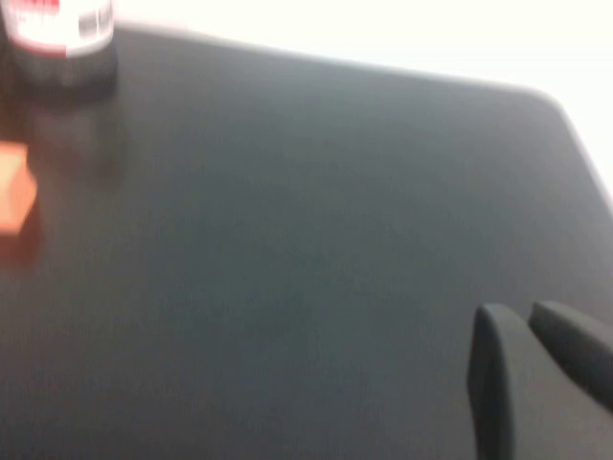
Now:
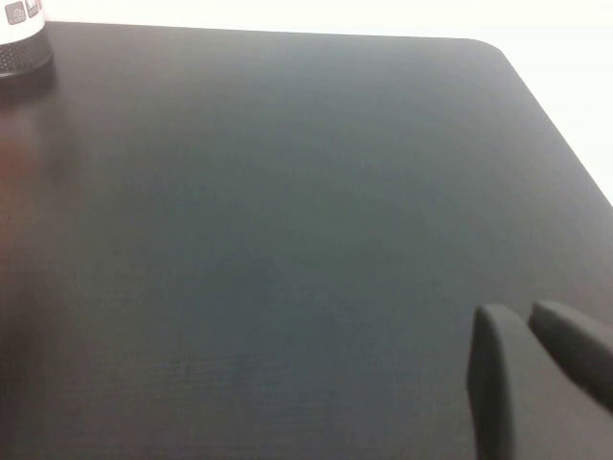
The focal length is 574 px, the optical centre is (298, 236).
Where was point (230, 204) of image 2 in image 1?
[274, 253]
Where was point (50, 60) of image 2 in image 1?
[113, 71]
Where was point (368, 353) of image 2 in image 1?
[394, 433]
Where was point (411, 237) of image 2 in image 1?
[448, 308]
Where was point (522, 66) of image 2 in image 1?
[579, 120]
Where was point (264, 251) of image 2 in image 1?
[303, 309]
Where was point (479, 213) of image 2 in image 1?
[518, 289]
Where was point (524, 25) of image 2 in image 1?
[587, 80]
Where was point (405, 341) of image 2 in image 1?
[431, 425]
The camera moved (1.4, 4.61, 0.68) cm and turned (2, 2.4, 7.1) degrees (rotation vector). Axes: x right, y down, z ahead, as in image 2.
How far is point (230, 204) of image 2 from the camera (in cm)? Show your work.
In image 1: (274, 253)
Lens distortion: small
With the camera's turn undone = (274, 253) rotated by (-2, -2.4, -7.1) degrees = (253, 277)
Disparity in y = 277 - 204 = 73 px
Pixels from centre = 277 - 236 = 41 px
Depth = (focal length * move down - pixels from centre * move ahead) / disparity = (574 * 4.61 - 41 * 0.68) / 73 = (2646.14 - 27.88) / 73 = 2618.26 / 73 = 35.9 cm
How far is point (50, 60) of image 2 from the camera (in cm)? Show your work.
In image 1: (113, 71)
Lens distortion: small
With the camera's turn undone = (113, 71) rotated by (-2, -2.4, -7.1) degrees = (70, 116)
Disparity in y = 116 - 60 = 56 px
Pixels from centre = 116 - 236 = -120 px
Depth = (focal length * move down - pixels from centre * move ahead) / disparity = (574 * 4.61 - (-120) * 0.68) / 56 = (2646.14 - (-81.6)) / 56 = 2727.74 / 56 = 48.7 cm
